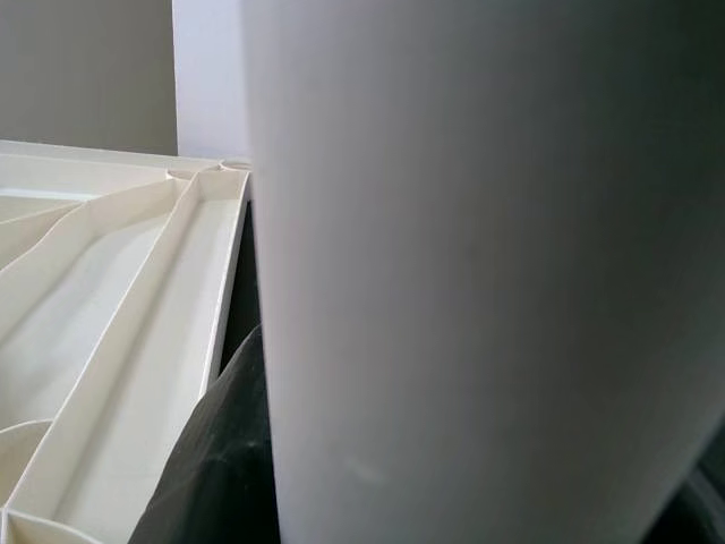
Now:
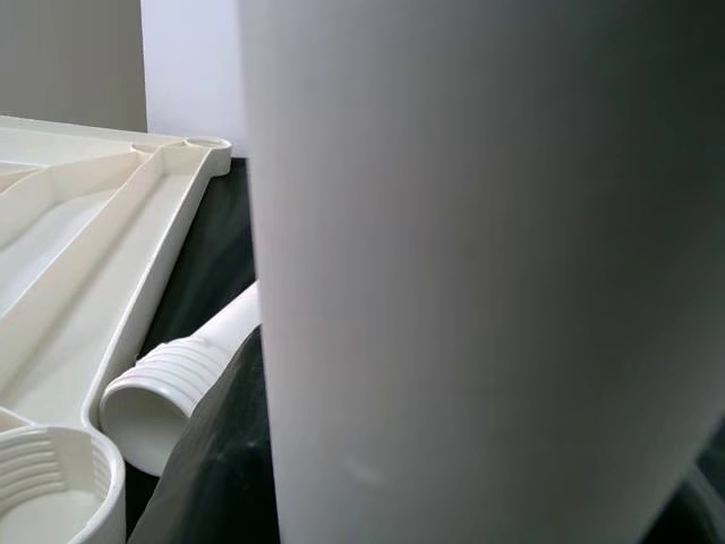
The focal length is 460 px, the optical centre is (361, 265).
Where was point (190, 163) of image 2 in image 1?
[227, 188]
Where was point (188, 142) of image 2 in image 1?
[223, 165]
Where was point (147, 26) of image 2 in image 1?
[178, 47]
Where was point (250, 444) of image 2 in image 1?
on the gripper
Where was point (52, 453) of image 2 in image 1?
out of view
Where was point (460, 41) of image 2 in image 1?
out of view
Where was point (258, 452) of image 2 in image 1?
on the gripper
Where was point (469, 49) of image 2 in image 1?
out of view
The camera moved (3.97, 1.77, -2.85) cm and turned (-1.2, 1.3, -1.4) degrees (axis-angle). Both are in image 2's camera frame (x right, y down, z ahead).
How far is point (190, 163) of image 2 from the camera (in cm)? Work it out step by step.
Same point in image 1: (227, 188)
Lens distortion: small
Corrected for the turn = (227, 188) rotated by (1.2, -1.3, 1.4) degrees = (217, 174)
Parallax in x = 217 - 190 = 27 px
Pixels from centre = 217 - 361 = -144 px
Depth = (focal length * move right - pixels from centre * move ahead) / parallax = (460 * 3.97 - (-144) * (-2.85)) / 27 = (1826.2 - 410.4) / 27 = 1415.8 / 27 = 52.4 cm
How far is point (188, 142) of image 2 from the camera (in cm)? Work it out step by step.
Same point in image 1: (223, 165)
Lens distortion: small
Corrected for the turn = (223, 165) rotated by (1.2, -1.3, 1.4) degrees = (213, 151)
Parallax in x = 213 - 188 = 25 px
Pixels from centre = 213 - 361 = -148 px
Depth = (focal length * move right - pixels from centre * move ahead) / parallax = (460 * 3.97 - (-148) * (-2.85)) / 25 = (1826.2 - 421.8) / 25 = 1404.4 / 25 = 56.2 cm
